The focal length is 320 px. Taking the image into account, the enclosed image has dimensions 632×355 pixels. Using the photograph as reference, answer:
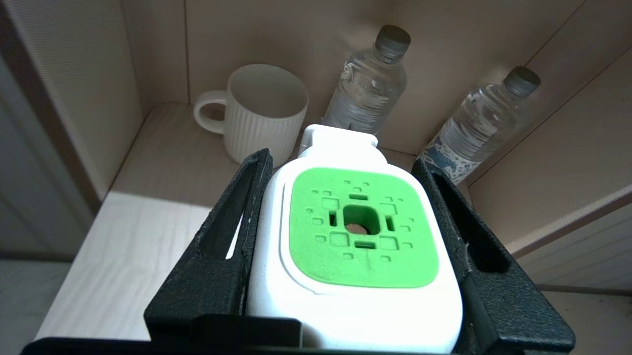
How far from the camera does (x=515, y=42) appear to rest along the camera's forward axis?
34.5cm

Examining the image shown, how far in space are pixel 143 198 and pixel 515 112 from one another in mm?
402

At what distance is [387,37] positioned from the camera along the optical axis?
0.299 metres

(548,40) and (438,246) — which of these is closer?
(438,246)

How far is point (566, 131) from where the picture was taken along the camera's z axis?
0.345m

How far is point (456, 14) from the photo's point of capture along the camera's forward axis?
0.328 metres

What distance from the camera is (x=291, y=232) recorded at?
0.076m

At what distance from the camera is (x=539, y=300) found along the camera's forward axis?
0.072 meters

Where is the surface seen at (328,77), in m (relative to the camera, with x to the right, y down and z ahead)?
(0.015, -0.122, 0.394)

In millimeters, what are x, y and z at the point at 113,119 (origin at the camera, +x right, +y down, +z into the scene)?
(-198, -57, 313)

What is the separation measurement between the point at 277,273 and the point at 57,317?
28.6 centimetres

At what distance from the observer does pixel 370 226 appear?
0.285ft

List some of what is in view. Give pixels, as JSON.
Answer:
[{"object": "bug plug", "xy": [357, 237]}, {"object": "mug", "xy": [266, 115]}]

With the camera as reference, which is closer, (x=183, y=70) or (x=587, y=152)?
(x=587, y=152)

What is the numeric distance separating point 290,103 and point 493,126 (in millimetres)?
229

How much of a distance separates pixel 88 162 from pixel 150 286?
12.1 centimetres

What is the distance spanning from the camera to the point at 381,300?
0.069 meters
